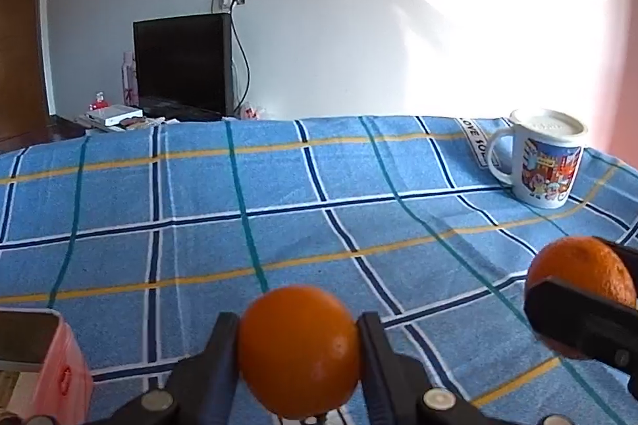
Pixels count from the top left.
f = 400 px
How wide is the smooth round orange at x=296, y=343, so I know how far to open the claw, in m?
0.034 metres
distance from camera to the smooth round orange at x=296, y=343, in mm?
102 millimetres
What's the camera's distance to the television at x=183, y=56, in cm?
165.2 centimetres
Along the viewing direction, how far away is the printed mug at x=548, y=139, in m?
0.356 metres
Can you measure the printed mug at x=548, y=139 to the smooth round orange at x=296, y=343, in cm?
38.4 centimetres
